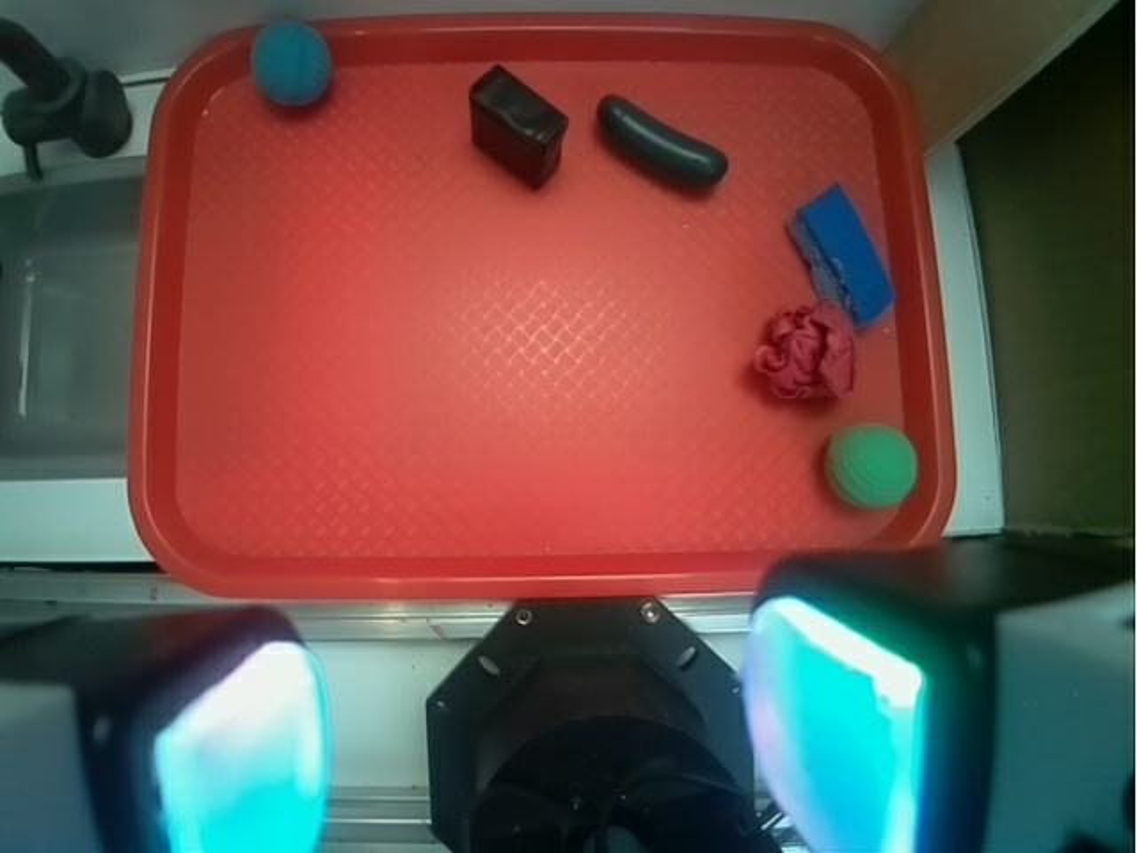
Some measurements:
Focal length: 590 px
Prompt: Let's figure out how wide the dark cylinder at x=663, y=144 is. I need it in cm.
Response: 2.4 centimetres.

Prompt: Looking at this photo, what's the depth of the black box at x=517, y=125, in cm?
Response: 27.5 centimetres.

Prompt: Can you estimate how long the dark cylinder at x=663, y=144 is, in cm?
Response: 7.3 centimetres.

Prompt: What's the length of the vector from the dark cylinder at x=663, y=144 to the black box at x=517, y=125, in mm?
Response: 78 millimetres.

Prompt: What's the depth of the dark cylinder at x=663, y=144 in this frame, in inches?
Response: 11.8 inches.

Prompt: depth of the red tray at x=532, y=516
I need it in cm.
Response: 29.6 centimetres.

